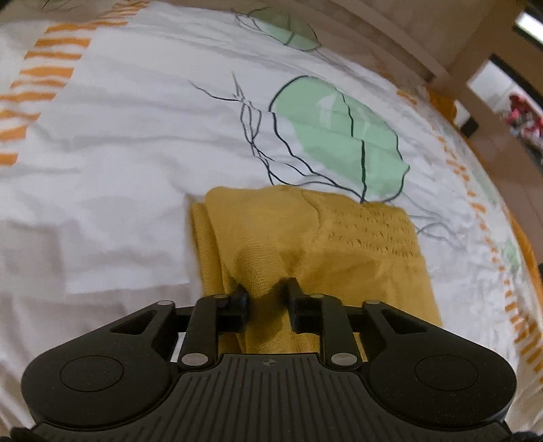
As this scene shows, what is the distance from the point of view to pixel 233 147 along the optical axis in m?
0.230

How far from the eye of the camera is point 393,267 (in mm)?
172

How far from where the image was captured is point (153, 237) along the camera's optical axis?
0.151 meters

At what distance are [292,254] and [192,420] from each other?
118 millimetres

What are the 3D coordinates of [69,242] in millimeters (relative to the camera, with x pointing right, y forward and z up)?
(-122, 120, -9)

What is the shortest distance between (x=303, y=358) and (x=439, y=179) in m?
0.491

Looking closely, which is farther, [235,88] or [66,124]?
[235,88]

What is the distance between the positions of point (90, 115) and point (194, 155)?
0.113 m

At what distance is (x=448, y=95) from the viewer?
0.894 metres

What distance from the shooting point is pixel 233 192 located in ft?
0.533

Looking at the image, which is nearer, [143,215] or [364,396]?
[364,396]

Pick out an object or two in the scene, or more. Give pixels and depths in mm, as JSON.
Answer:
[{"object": "white bedsheet", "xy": [129, 163], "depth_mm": 164}, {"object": "mustard-yellow knit garment", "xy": [305, 245], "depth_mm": 158}]

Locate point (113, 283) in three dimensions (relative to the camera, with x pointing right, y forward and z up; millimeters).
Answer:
(-88, 124, -32)

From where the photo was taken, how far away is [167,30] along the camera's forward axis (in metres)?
0.312

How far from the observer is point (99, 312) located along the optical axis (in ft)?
0.365

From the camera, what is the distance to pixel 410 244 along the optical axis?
202mm

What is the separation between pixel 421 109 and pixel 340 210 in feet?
2.401

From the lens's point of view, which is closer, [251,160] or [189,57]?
[251,160]
